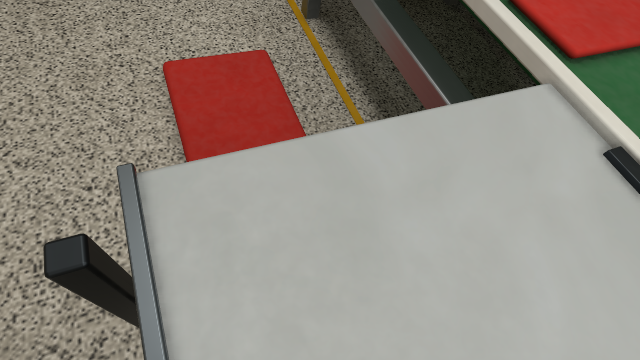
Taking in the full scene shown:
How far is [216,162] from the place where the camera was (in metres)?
0.683

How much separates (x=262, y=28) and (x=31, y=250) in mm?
1736

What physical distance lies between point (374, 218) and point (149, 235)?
409mm

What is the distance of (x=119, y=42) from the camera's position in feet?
6.491

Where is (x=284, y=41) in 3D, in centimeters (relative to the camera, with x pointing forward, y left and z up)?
(222.0, 23.0, 89.7)

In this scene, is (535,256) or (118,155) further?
(118,155)

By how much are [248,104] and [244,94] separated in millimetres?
73

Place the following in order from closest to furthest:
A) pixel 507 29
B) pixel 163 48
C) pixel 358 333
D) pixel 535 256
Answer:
pixel 358 333
pixel 535 256
pixel 507 29
pixel 163 48

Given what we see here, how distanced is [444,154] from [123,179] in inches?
26.28

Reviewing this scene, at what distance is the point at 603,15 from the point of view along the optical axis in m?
1.263

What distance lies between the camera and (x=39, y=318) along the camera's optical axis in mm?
1218

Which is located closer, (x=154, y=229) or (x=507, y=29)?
(x=154, y=229)

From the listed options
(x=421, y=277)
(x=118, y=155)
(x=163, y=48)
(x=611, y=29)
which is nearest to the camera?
(x=421, y=277)

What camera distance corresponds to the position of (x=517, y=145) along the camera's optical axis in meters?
0.847

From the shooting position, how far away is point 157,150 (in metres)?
1.649

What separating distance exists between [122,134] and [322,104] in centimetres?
104.7

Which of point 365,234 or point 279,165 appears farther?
point 279,165

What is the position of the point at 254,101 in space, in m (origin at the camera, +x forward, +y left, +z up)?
(1.805, 0.345, 0.414)

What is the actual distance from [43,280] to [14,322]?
0.152 m

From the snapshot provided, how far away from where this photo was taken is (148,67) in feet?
6.283

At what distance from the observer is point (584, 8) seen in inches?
49.89

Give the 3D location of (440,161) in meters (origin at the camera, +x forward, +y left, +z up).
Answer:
(0.779, -0.274, 0.042)

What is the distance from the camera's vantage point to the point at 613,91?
1089 mm
